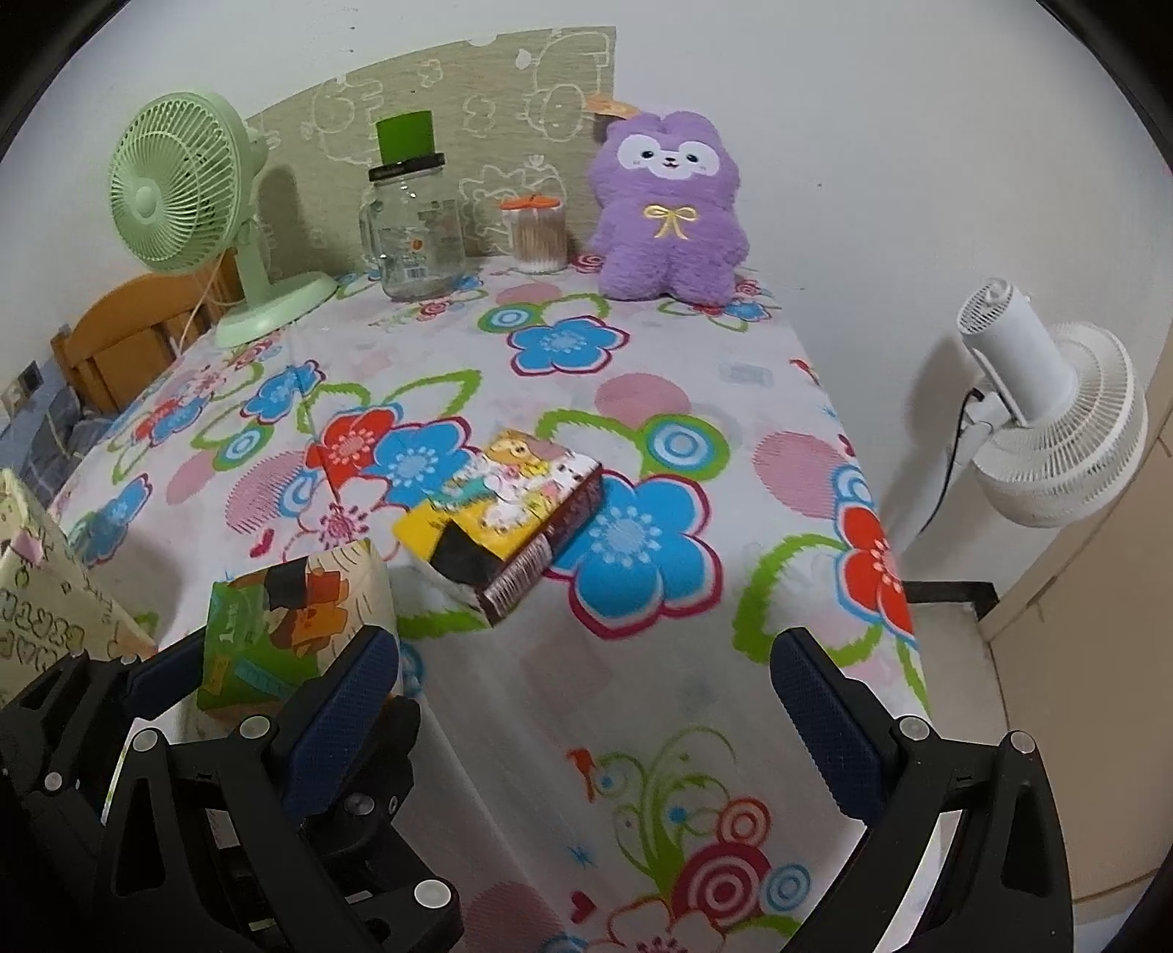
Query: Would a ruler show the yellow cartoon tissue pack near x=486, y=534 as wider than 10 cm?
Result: no
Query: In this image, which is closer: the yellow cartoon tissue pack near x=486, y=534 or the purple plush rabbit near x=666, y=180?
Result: yellow cartoon tissue pack
